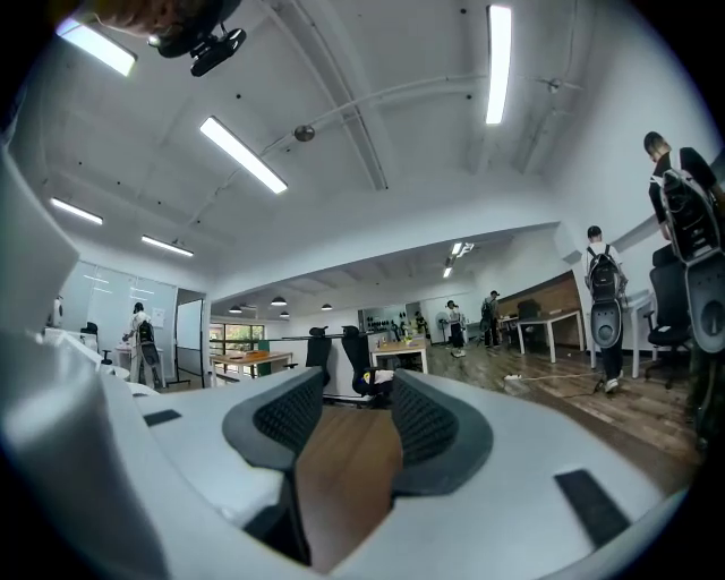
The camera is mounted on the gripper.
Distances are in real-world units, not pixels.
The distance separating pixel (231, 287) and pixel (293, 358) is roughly 2.8 m.
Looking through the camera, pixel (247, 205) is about 2.9 m away.
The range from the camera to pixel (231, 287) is 3.8 m.
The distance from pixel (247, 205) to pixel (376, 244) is 2.8 m.
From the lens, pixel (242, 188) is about 2.5 m away.
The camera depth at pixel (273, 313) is 5.1 m.
